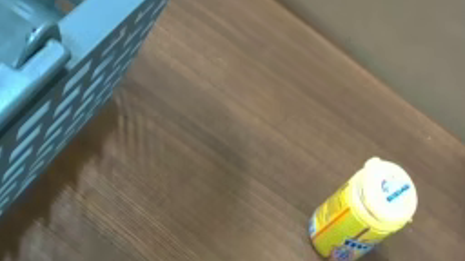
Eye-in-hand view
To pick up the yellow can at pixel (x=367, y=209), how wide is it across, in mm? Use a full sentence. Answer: To fit around the yellow can at pixel (x=367, y=209), the fingers should spread 52 mm.
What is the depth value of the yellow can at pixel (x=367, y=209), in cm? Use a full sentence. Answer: In camera coordinates, the yellow can at pixel (x=367, y=209) has a depth of 46.7 cm.
